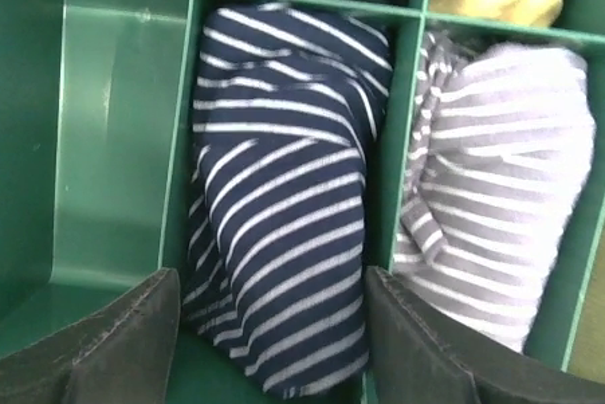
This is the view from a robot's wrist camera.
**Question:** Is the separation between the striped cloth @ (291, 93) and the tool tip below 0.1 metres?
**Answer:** Yes.

